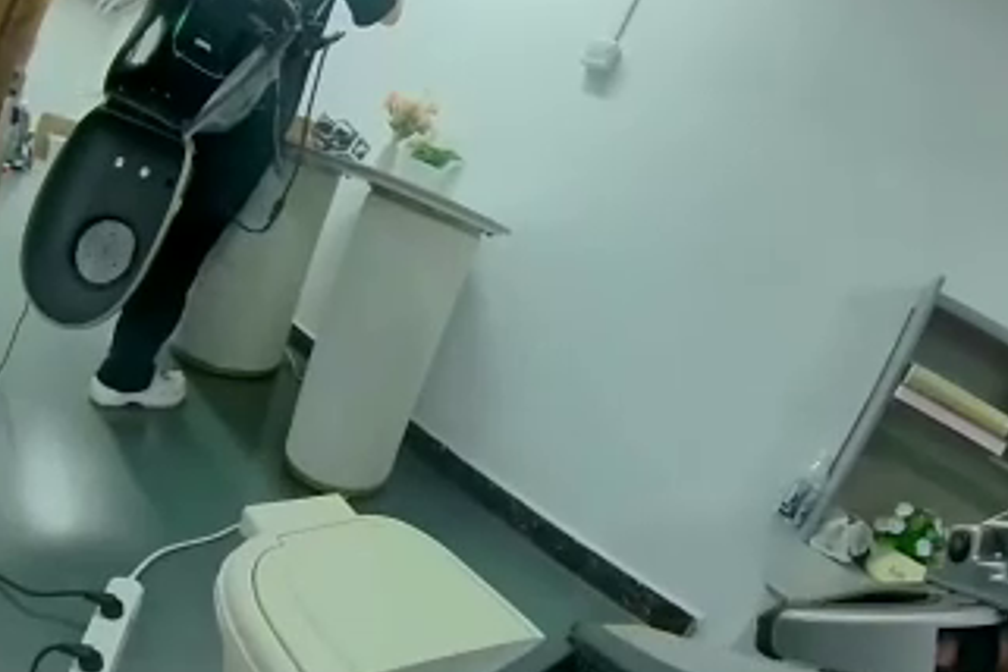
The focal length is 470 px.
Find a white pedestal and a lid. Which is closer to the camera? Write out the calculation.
White pedestal: at (403, 268), depth ≈ 101.5 cm
Lid: at (362, 595), depth ≈ 34.7 cm
Compare the depths: 34.7 < 101.5
Closer: lid
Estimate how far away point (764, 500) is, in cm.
111.2
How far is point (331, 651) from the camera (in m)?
0.28
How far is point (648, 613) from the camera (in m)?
1.22
